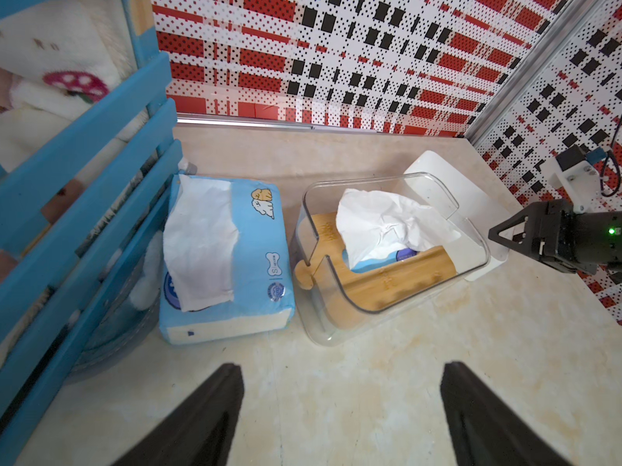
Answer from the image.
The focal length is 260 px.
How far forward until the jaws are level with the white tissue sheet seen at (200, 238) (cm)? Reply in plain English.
Around 13.0 cm to go.
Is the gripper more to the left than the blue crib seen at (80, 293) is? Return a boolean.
False
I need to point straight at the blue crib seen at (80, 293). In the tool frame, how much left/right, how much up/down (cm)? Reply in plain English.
It's 17.6 cm to the left and 2.8 cm down.
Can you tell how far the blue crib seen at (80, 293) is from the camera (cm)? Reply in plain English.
Roughly 17.7 cm.
